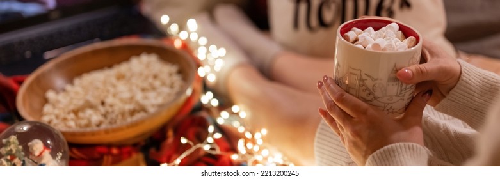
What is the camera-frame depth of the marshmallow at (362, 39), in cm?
47.2
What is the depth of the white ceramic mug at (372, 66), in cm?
48.4
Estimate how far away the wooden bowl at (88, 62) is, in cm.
85.4
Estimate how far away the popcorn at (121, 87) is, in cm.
83.7
